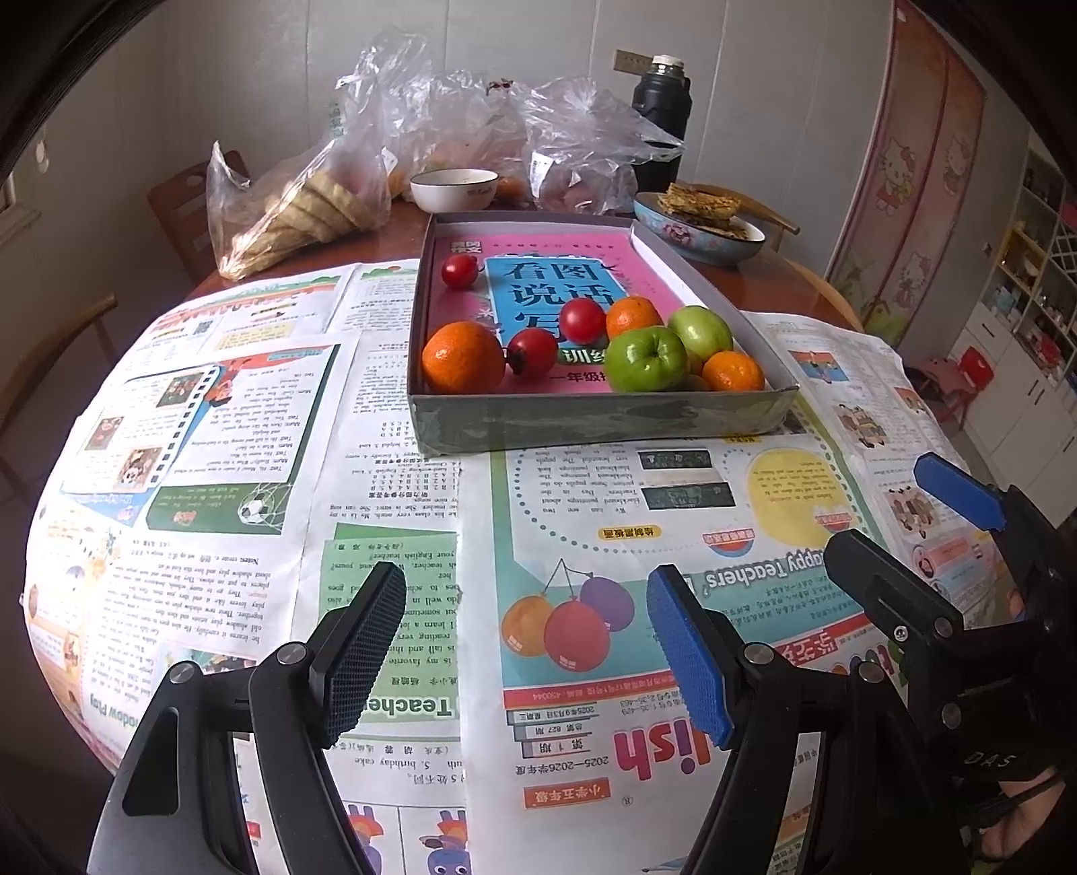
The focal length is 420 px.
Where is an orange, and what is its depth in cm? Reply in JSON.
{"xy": [462, 357], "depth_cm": 19.2}
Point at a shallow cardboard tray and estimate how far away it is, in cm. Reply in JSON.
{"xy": [450, 423], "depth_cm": 19.2}
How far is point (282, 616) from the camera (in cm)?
14.5
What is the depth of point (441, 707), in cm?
13.1
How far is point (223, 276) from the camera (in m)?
0.362
